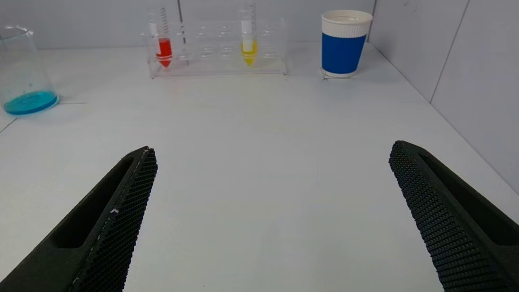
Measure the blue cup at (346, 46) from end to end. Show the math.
Actual size ≈ 11.0 cm
Endpoints: (346, 77), (347, 10)
Apparent size = √((347 − 346)² + (77 − 10)²) = 67 px
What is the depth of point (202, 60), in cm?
54.2
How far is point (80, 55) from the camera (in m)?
0.642
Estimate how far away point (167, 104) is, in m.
0.458
